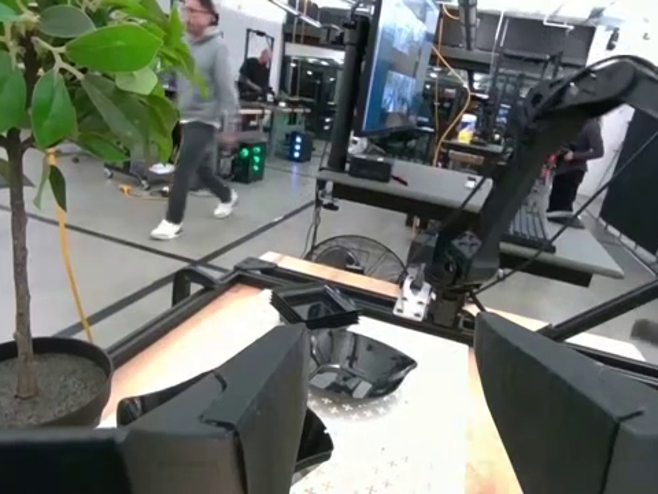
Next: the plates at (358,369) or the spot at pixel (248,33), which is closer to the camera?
The plates at (358,369).
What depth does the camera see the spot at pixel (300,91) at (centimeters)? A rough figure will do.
Approx. 601 cm.
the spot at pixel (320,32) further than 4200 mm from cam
Yes.
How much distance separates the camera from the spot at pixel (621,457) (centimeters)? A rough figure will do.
Approx. 6 cm.
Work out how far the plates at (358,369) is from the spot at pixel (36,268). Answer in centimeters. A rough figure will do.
Approx. 290 cm.
